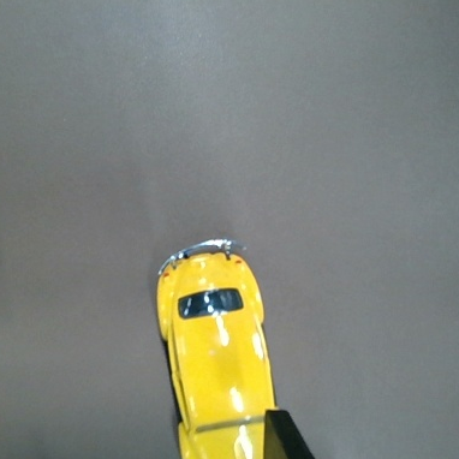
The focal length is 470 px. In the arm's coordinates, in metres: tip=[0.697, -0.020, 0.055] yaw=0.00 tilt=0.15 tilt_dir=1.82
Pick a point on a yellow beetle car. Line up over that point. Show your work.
Yellow beetle car: pixel (209, 296)
Where the gripper would land: (143, 380)
Offset right in the picture: about 0.030 m
Offset up in the picture: about 0.041 m
Picture right, in the arm's axes = (cos(yaw), sin(yaw)) = (cos(0.00), sin(0.00)) = (1.000, 0.000)
Picture up, in the arm's axes = (-sin(yaw), cos(yaw)) = (0.000, 1.000)
Move = offset right * picture right + offset up * picture up = 0.030 * (1.000, 0.000) + 0.041 * (0.000, 1.000) = (0.030, 0.041) m
Goal = tip + move = (0.697, -0.020) + (0.030, 0.041) = (0.727, 0.021) m
Length of the move = sqrt(0.030^2 + 0.041^2) = 0.051 m
Lined up before the move (within 0.02 m)? 0.051 >= 0.02, so no
